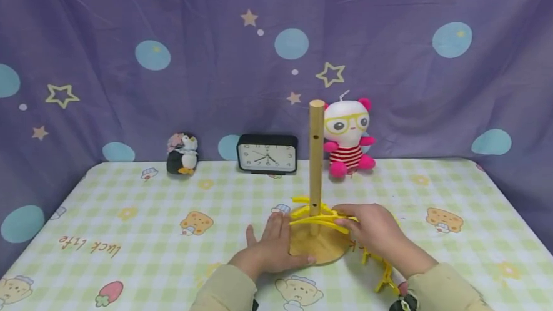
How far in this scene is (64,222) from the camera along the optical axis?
26.01 inches

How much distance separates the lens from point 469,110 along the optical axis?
653mm

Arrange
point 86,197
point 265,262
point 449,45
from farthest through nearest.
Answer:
point 86,197 → point 449,45 → point 265,262

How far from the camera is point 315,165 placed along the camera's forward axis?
17.99 inches

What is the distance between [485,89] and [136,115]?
78.7cm

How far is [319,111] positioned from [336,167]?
0.357 m

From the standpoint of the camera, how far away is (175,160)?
719 millimetres

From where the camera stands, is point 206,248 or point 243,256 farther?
point 206,248

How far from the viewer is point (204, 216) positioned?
0.653 meters

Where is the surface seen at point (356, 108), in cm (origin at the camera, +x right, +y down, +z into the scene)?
(18.1, -11.9, 66.8)

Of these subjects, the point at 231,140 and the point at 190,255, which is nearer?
the point at 190,255

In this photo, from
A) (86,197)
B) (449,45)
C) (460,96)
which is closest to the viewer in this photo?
(449,45)

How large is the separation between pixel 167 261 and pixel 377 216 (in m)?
0.394

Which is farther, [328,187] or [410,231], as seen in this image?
[328,187]

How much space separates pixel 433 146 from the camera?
745 millimetres

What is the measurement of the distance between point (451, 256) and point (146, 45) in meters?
0.744

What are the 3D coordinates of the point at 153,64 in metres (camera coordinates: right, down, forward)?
(-0.271, -0.222, 0.633)

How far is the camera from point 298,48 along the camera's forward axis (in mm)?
616

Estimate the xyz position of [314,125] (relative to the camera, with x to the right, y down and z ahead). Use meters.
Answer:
(0.051, -0.045, 0.396)

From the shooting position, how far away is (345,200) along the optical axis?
66.8 cm

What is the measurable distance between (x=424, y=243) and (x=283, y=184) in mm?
310

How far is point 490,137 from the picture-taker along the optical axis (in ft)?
2.240

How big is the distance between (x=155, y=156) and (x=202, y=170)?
0.519 ft
